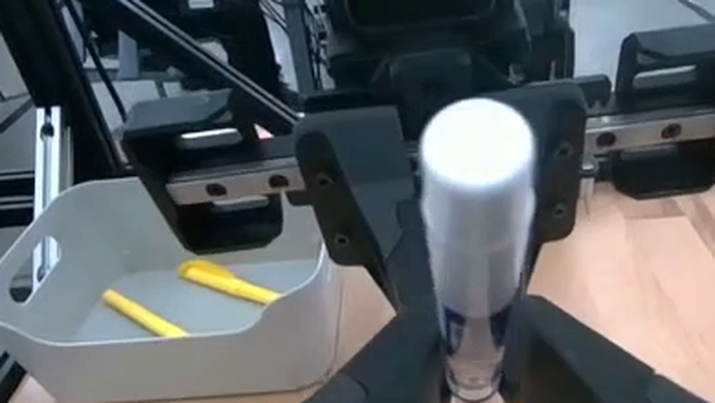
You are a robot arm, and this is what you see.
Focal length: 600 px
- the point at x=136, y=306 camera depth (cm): 46
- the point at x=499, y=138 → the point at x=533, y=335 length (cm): 4
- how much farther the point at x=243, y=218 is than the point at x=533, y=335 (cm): 12
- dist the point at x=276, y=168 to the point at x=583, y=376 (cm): 14
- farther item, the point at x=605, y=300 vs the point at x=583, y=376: point at x=605, y=300
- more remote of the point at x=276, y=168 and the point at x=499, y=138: point at x=276, y=168
